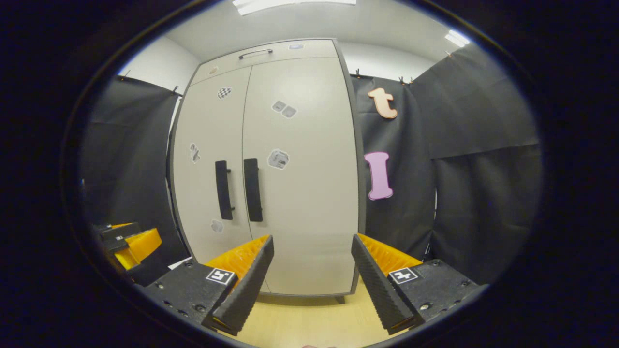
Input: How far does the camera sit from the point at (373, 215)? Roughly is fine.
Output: about 90 cm
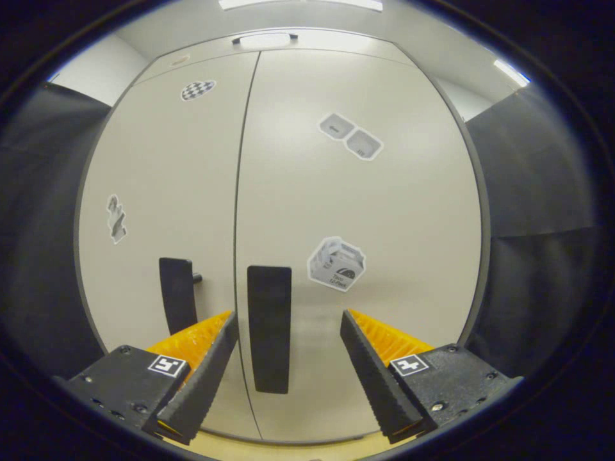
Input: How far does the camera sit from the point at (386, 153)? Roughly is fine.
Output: about 17 cm
